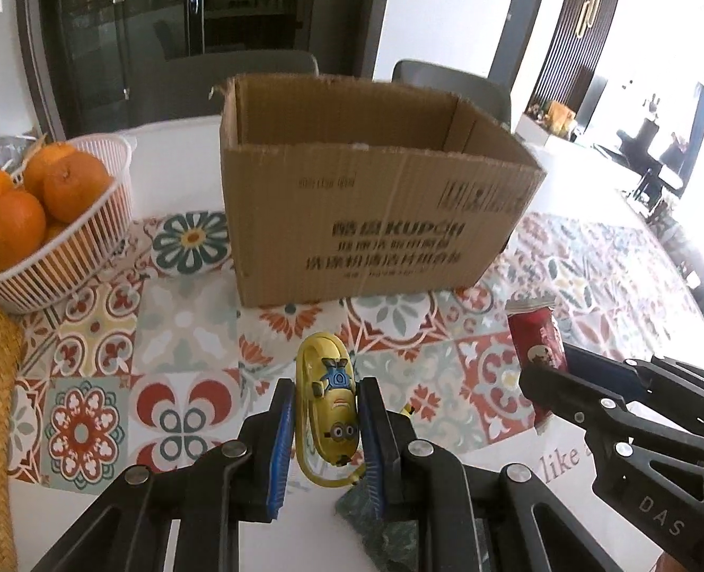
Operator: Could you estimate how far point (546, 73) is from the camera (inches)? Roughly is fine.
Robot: Roughly 77 in
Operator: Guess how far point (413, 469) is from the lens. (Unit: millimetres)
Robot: Roughly 72 mm
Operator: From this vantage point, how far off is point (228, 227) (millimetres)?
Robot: Roughly 195 mm
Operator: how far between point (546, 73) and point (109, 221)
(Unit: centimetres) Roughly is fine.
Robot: Roughly 311 cm
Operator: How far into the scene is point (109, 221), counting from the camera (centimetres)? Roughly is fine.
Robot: Roughly 25 cm
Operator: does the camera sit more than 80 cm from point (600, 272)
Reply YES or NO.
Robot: NO
